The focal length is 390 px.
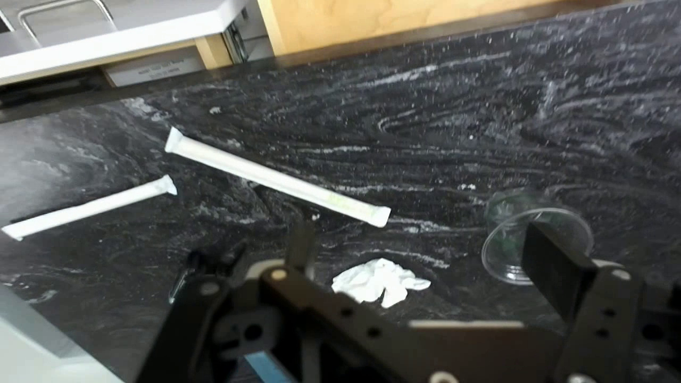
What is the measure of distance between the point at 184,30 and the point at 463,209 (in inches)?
13.42

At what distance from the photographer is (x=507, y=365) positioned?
0.083 metres

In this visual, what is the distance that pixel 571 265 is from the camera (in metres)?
0.127

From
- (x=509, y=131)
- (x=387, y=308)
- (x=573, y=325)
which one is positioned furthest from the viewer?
(x=387, y=308)

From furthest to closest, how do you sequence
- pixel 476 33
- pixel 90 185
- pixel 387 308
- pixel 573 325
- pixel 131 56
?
1. pixel 387 308
2. pixel 90 185
3. pixel 131 56
4. pixel 476 33
5. pixel 573 325

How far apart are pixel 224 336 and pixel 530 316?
579 mm

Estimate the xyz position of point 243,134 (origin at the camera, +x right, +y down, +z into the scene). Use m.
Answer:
(-0.097, -0.057, 0.381)

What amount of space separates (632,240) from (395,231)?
28.5 centimetres

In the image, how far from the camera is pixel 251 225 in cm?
46.4

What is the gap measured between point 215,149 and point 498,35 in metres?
0.278

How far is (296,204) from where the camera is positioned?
43.9 cm

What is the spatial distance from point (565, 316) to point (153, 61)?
1.439 ft

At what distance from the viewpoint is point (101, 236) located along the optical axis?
484 millimetres

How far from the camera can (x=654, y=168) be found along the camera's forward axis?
1.310 feet

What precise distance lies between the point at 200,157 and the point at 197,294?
31.0cm

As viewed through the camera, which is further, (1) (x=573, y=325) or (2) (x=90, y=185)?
(2) (x=90, y=185)

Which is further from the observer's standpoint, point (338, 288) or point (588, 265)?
point (338, 288)

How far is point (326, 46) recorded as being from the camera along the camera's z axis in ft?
1.218

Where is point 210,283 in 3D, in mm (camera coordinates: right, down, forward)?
(-37, 25, 108)

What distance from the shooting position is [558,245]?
13.5 centimetres

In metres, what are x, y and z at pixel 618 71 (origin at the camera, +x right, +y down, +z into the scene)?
(0.235, -0.104, 0.334)

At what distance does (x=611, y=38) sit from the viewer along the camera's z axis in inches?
12.48
